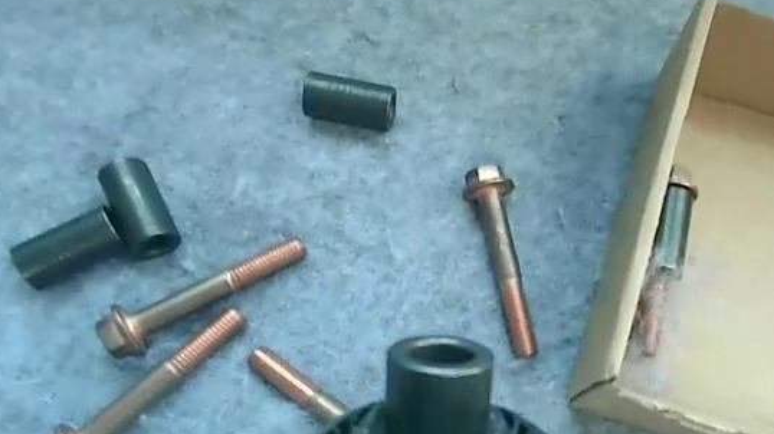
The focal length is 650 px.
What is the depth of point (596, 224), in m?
0.261
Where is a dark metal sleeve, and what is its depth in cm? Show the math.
Pixel: (138, 210)
Endpoints: (116, 161), (158, 254)
Apparent size = √((158 − 116)² + (254 − 161)²) = 102 px
Physical size ≈ 3.6 cm
Depth = focal length × physical size ÷ apparent size = 650 × 3.6 ÷ 102 = 22.9 cm
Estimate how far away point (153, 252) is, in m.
0.241
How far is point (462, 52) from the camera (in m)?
0.282
